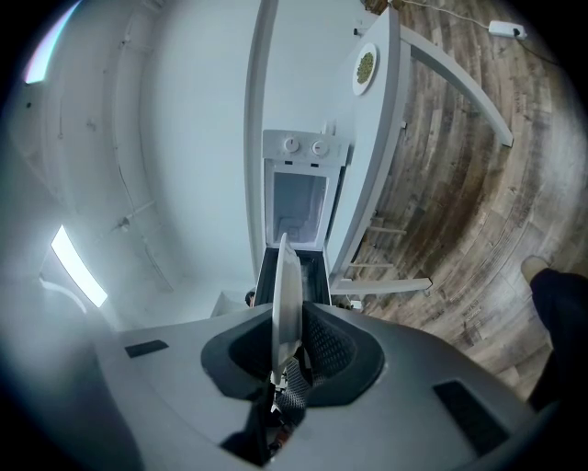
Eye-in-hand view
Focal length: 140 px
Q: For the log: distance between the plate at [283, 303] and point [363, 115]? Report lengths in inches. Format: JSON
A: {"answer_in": 17.0}
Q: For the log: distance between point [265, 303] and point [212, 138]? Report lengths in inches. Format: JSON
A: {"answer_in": 67.8}
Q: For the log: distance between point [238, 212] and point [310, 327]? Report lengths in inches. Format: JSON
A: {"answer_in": 72.2}
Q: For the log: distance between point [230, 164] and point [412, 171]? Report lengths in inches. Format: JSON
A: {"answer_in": 70.3}
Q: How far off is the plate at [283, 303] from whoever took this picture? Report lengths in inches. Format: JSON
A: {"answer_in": 3.7}
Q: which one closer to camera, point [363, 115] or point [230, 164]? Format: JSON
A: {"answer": "point [363, 115]"}
